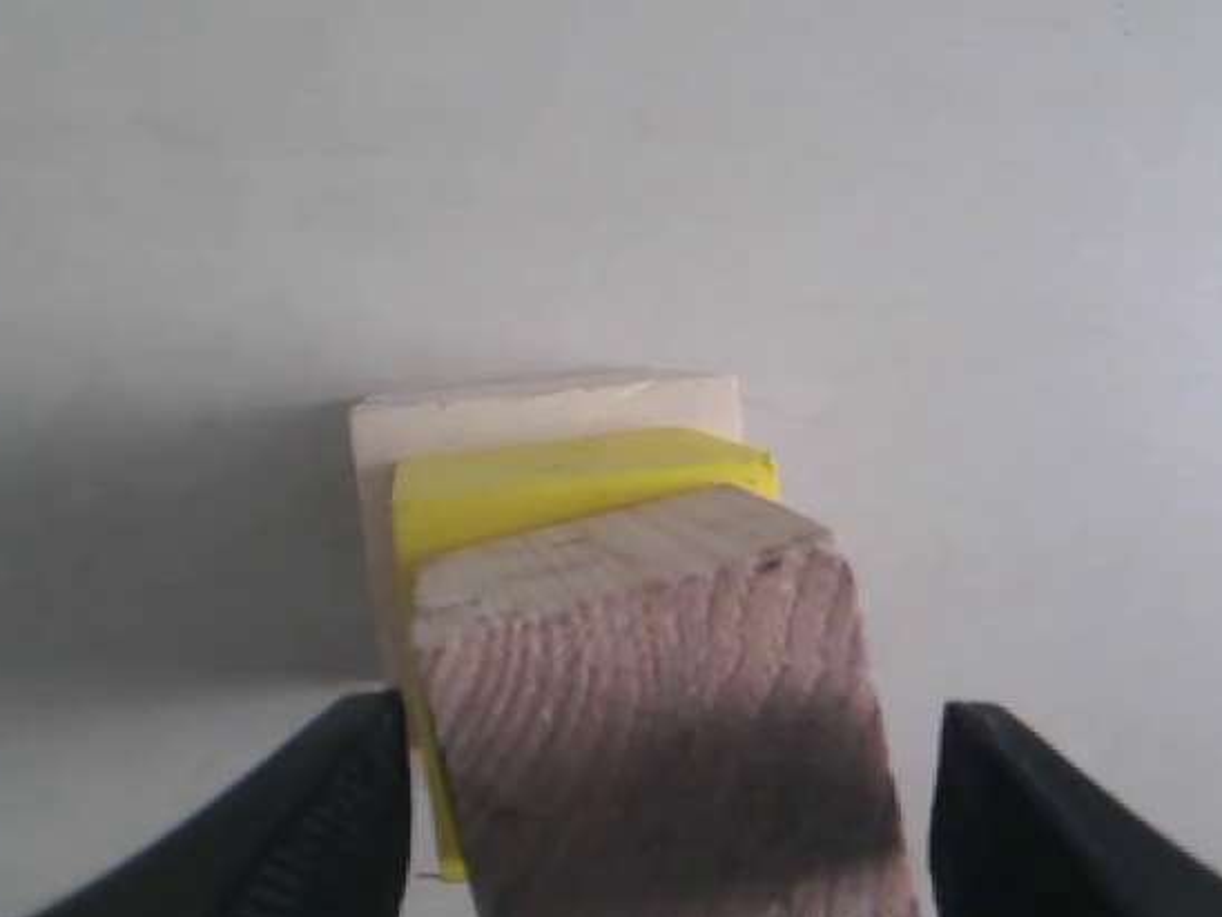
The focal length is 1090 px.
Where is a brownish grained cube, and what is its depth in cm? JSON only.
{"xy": [656, 708], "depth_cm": 11.6}
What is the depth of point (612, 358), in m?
0.30
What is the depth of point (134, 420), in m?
0.28
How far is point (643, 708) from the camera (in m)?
0.12
